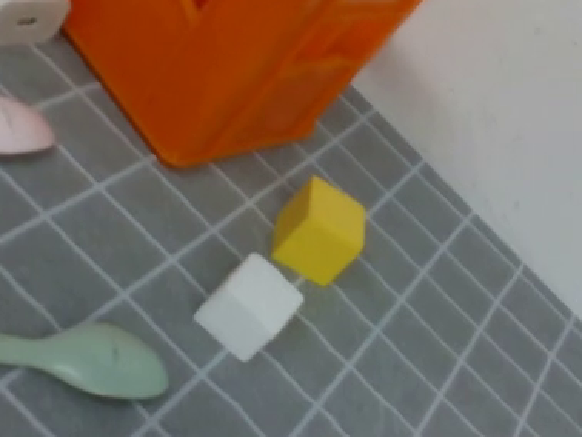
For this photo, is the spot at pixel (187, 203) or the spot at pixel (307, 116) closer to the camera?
The spot at pixel (187, 203).
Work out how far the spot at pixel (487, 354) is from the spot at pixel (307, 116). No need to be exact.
18 cm.
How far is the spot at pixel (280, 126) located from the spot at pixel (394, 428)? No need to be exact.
18 cm.
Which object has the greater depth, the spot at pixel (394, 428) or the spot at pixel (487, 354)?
The spot at pixel (487, 354).
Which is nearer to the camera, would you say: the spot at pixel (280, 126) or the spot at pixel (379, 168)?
The spot at pixel (280, 126).
